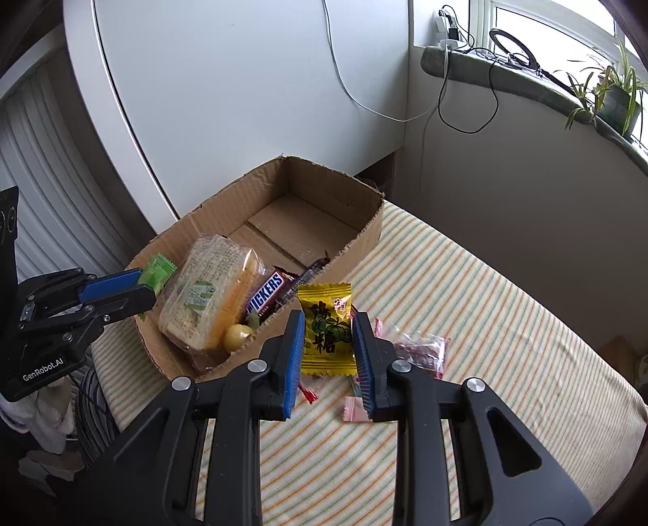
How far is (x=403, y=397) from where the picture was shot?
66 millimetres

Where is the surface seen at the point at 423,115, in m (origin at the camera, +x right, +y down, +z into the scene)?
(0.254, -0.363, 0.539)

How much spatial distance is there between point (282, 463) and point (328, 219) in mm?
270

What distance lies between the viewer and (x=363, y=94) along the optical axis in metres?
0.444

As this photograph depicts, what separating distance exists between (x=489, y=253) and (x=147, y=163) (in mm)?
810

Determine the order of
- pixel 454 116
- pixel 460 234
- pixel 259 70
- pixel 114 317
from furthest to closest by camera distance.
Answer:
pixel 460 234
pixel 454 116
pixel 259 70
pixel 114 317

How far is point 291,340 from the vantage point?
0.093 meters

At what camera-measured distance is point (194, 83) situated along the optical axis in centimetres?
22.9

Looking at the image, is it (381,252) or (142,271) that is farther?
(381,252)

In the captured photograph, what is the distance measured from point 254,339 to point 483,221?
655 mm

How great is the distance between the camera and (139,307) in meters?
0.124

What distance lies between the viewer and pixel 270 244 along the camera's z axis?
11.49 inches

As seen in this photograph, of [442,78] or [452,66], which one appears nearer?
[452,66]

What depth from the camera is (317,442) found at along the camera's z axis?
16.0 centimetres

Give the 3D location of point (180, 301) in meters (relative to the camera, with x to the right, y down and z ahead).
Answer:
(-0.138, 0.043, 0.206)

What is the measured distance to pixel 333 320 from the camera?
4.69 inches

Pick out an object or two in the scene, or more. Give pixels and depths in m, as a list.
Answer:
- large cracker pack (202, 291): 0.203 m
- yellow candy packet (327, 330): 0.118 m
- striped cloth (486, 304): 0.221 m
- yellow ball (238, 336): 0.184 m

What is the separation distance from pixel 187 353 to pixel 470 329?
0.277 meters
